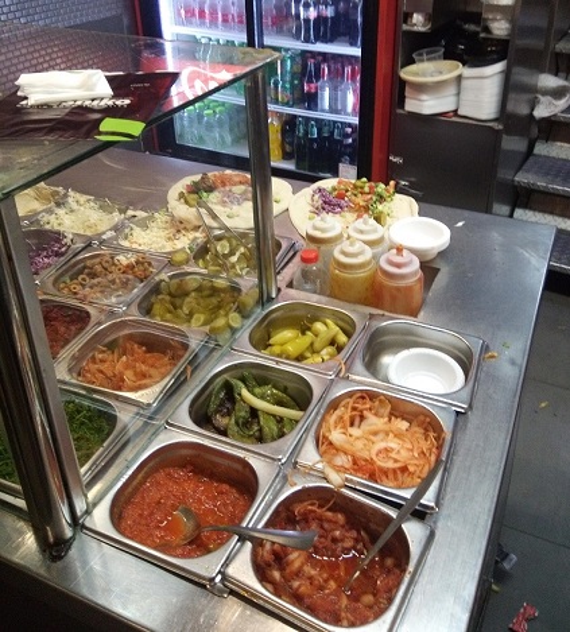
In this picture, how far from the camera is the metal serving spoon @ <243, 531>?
1.08 m
